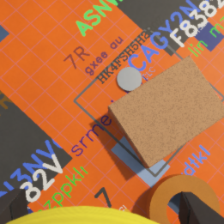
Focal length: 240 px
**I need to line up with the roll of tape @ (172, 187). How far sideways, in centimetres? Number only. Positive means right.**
+5.2

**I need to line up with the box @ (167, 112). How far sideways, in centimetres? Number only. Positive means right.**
+4.9

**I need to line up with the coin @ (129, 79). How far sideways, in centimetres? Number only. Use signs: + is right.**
+1.7

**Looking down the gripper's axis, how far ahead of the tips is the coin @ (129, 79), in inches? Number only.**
4.3

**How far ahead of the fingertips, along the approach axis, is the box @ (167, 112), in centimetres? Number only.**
7.5

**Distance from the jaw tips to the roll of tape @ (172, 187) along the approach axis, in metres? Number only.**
0.053

